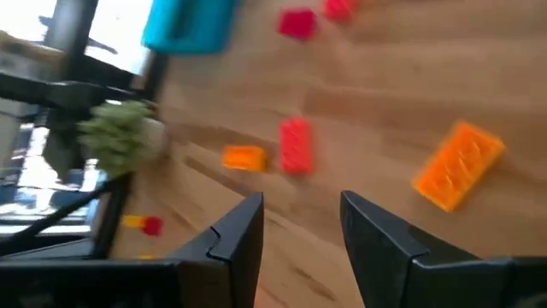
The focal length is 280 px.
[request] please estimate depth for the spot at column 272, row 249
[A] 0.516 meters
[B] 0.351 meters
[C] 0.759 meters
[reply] B
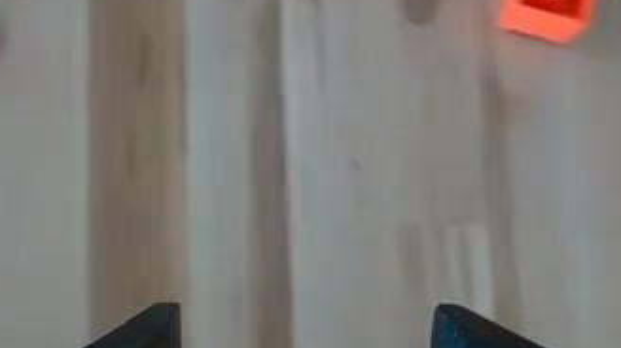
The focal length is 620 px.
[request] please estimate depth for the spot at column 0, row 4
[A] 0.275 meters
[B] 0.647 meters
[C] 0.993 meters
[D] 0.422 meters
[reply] A
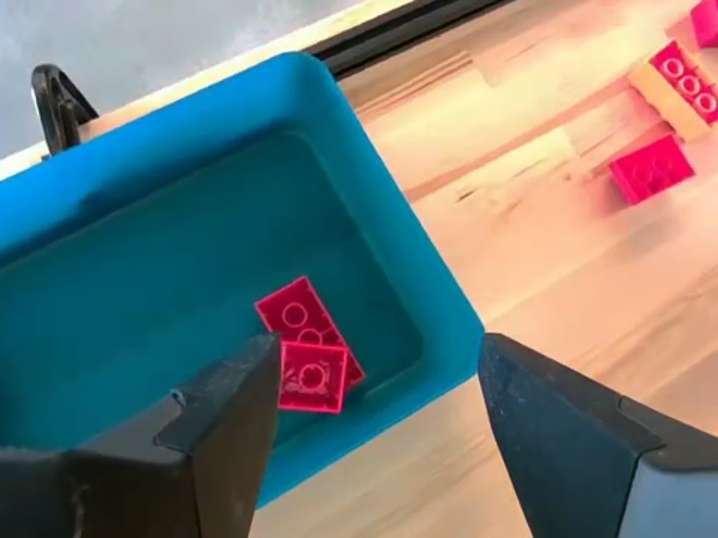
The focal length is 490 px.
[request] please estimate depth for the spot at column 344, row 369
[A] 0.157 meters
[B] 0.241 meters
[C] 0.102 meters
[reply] B
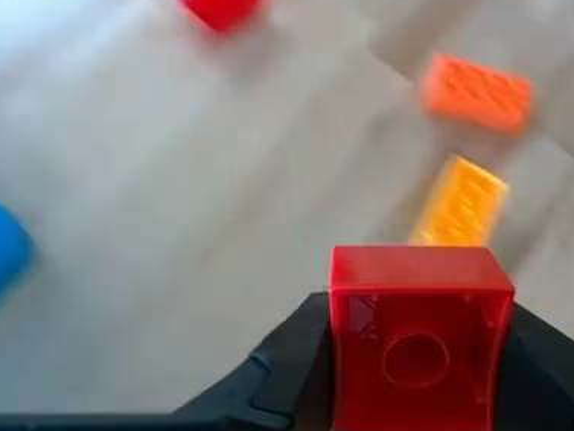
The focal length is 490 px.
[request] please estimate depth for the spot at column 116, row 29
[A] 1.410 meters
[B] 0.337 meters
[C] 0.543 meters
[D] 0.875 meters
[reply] B
